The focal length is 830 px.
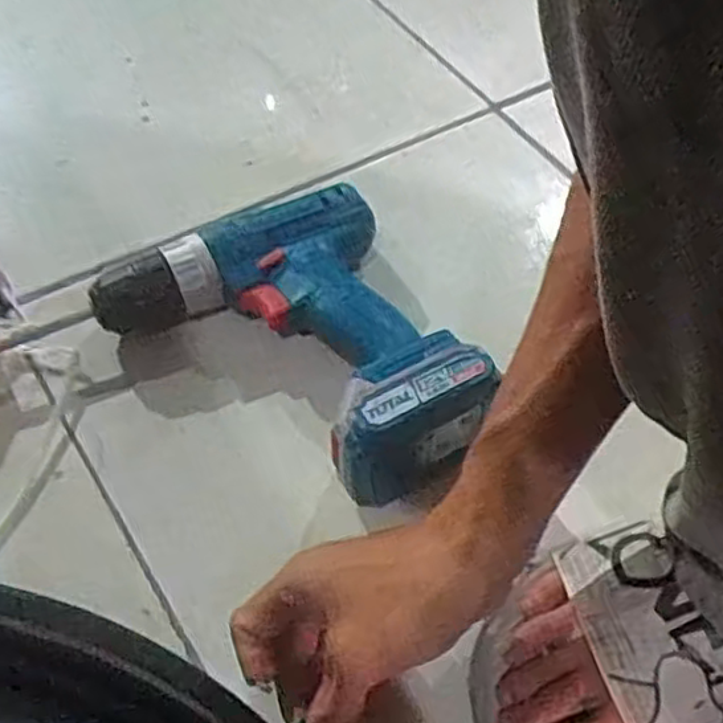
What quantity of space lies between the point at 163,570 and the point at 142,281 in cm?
17.5

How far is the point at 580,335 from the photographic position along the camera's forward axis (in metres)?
0.34

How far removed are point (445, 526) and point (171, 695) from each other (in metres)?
0.14

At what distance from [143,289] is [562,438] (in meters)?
0.28

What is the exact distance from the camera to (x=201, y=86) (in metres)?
0.68

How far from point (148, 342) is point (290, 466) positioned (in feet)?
0.40

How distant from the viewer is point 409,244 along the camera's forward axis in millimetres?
592

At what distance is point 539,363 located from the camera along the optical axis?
0.35 metres

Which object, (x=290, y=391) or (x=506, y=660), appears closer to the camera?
(x=506, y=660)

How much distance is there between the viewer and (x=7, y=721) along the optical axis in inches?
12.82

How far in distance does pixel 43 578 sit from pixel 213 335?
0.17m

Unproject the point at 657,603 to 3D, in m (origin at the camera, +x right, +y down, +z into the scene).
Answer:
(0.135, 0.110, 0.372)

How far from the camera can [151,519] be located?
1.511ft

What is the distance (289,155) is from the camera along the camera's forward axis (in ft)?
2.17

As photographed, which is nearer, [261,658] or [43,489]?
[261,658]

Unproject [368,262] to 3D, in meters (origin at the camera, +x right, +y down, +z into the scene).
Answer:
(0.005, -0.067, 0.573)

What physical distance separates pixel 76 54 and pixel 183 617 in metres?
0.47

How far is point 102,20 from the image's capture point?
702mm

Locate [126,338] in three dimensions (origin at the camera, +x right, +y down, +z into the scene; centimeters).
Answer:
(-14.3, -1.4, 51.5)

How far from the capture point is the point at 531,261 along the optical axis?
575 mm

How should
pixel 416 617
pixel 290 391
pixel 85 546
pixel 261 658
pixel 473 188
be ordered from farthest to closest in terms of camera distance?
1. pixel 473 188
2. pixel 290 391
3. pixel 85 546
4. pixel 261 658
5. pixel 416 617

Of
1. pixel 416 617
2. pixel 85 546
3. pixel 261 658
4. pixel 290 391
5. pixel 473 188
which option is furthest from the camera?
pixel 473 188
